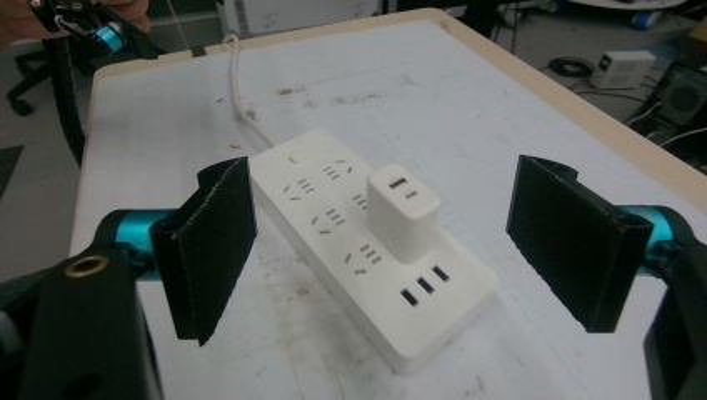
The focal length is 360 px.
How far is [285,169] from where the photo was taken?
1.021 ft

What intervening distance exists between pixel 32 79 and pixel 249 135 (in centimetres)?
218.0

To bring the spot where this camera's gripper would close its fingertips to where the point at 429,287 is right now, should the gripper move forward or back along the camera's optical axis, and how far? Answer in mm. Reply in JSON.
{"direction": "forward", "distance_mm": 120}

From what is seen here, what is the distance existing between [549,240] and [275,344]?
19.7 centimetres

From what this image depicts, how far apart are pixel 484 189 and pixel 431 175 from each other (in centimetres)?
5.0

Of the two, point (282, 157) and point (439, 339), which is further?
point (282, 157)

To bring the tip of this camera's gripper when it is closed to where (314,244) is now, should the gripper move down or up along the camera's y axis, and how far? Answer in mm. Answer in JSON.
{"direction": "down", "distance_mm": 25}

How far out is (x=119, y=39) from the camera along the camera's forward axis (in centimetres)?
23.9

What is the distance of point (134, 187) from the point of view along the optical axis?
1.125ft

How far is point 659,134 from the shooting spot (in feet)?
4.18

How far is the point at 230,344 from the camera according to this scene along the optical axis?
0.24 metres

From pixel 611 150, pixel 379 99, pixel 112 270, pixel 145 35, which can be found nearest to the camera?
pixel 112 270

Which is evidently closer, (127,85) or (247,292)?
(247,292)

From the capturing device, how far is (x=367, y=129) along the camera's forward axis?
15.72 inches

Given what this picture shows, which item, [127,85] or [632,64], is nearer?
[127,85]

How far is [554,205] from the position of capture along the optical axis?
9.1cm

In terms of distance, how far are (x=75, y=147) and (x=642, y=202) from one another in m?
0.61

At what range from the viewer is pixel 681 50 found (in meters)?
1.94

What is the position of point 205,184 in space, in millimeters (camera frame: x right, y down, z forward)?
(-37, -4, 92)

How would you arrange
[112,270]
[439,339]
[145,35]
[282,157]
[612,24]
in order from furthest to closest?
[612,24], [282,157], [145,35], [439,339], [112,270]

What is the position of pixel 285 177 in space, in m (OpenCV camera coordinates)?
(-0.056, -0.018, 0.305)

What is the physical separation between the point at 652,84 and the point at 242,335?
220.0cm

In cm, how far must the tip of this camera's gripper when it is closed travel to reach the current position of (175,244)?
6.0

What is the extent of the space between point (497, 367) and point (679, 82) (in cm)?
147.0

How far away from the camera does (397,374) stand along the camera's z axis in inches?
8.85

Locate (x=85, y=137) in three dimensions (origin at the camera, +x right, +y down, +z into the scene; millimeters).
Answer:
(-300, -70, 404)

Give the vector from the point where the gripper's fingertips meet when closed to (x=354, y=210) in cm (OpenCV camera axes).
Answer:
(-0.8, 0.2, 16.6)
